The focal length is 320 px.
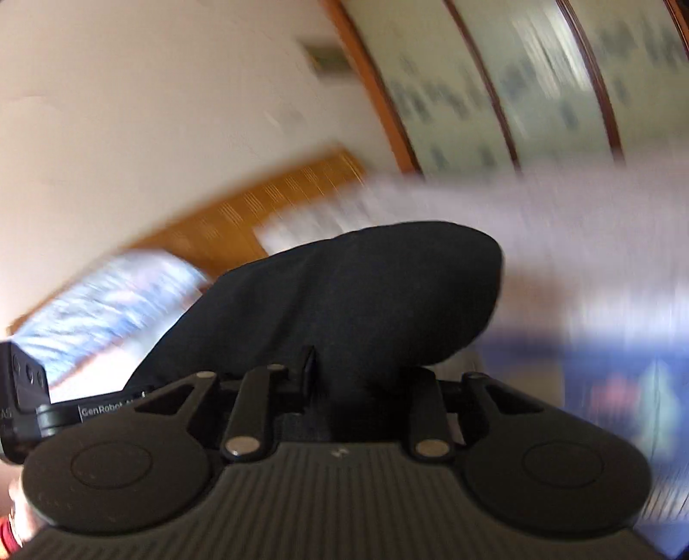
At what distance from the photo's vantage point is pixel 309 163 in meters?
1.498

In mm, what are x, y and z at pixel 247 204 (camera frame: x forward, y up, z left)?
(1242, 311, 389)

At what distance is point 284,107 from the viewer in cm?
146.0

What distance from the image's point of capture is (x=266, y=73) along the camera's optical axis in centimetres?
137.6

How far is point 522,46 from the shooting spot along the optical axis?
1154 mm

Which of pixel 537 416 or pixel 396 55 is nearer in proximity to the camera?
pixel 537 416

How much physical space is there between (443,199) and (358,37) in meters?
1.443

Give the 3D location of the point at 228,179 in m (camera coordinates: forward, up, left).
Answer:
(1.285, 0.440, 0.496)

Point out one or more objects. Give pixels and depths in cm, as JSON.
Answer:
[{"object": "cream wall", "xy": [150, 108], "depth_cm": 102.3}, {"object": "pale lilac bed sheet", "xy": [560, 224], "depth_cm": 62.8}, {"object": "wooden headboard", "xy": [258, 206], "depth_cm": 126.7}]

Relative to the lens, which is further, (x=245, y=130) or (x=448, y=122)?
(x=448, y=122)

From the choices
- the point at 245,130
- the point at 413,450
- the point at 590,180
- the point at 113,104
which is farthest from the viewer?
the point at 245,130

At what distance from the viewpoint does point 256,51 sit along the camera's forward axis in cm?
132.3

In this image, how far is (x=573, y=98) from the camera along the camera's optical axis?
115.2cm

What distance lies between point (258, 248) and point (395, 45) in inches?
60.81

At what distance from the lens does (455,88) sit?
156.3 centimetres

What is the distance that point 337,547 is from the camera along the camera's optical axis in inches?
1.33

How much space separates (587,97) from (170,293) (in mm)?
1981

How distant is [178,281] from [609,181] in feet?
3.927
